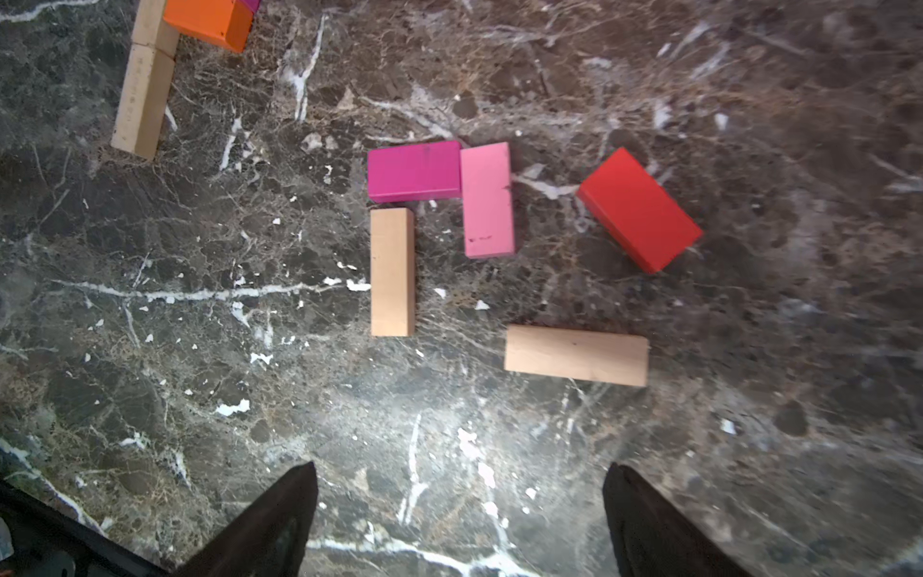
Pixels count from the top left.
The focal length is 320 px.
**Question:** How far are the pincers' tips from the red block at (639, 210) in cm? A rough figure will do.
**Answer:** 16 cm, roughly.

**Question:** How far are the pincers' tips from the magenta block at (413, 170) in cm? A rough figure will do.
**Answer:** 16 cm, roughly.

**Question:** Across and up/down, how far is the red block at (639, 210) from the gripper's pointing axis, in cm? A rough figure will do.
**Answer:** Aligning the claw with the red block at (639, 210) in the gripper's own frame takes 10 cm right and 5 cm up.

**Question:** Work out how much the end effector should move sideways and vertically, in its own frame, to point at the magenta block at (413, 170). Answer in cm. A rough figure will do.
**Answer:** It's 3 cm left and 6 cm up in the gripper's frame.

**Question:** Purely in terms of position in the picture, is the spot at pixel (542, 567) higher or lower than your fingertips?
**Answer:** The spot at pixel (542, 567) is lower in the picture.

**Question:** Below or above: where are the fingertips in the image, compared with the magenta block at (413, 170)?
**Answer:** In the image, the fingertips are below the magenta block at (413, 170).

